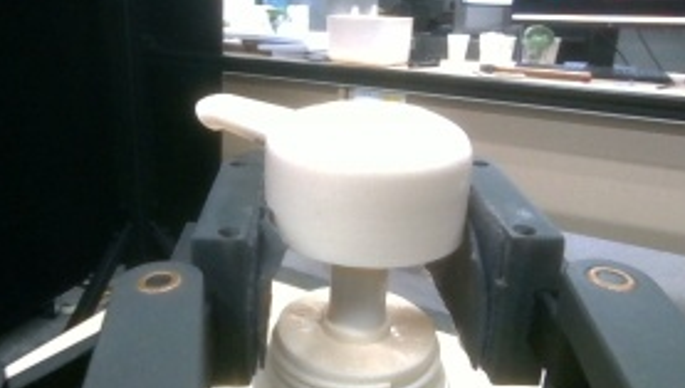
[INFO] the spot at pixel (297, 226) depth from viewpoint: 8 cm.
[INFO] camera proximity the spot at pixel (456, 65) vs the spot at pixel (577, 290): The spot at pixel (577, 290).
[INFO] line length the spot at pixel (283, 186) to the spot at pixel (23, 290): 149 cm.
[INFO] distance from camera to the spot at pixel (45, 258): 136 cm.
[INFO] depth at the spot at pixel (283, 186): 8 cm.
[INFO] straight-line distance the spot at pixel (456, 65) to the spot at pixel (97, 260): 125 cm.
